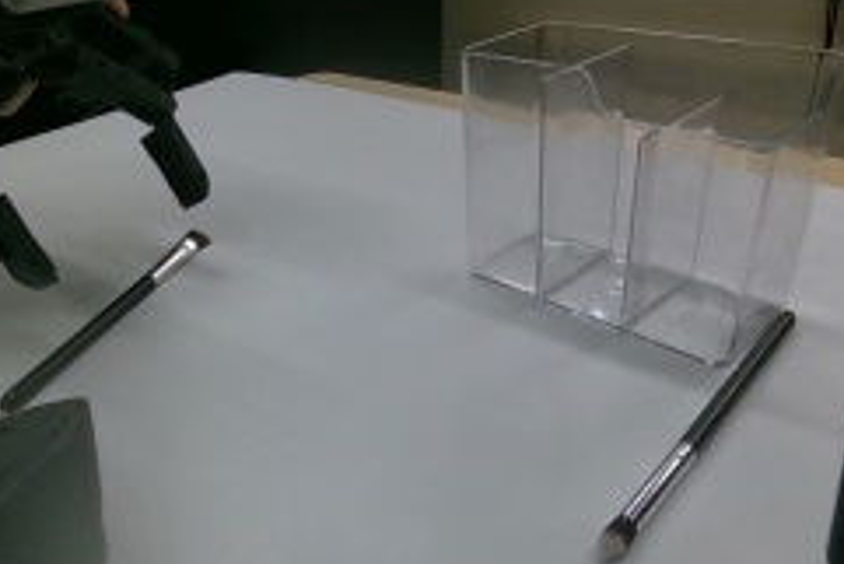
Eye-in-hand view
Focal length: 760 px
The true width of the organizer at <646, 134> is 12.9 centimeters.
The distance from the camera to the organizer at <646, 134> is 25.3 centimeters.
